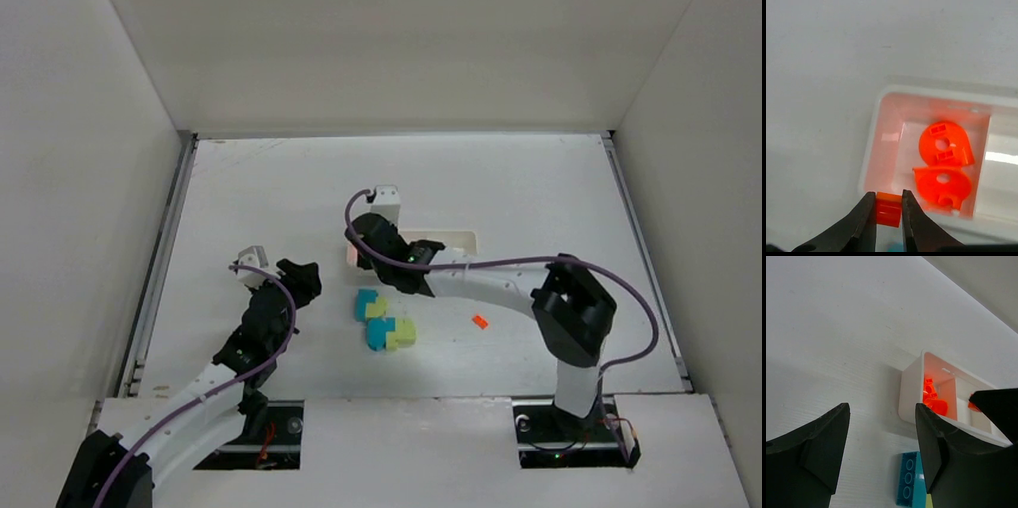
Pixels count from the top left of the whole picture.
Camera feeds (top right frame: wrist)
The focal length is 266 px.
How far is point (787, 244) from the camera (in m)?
0.284
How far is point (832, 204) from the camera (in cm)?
27.7
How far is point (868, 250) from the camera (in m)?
0.098
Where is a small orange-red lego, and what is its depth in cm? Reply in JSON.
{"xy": [888, 211], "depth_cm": 13.7}
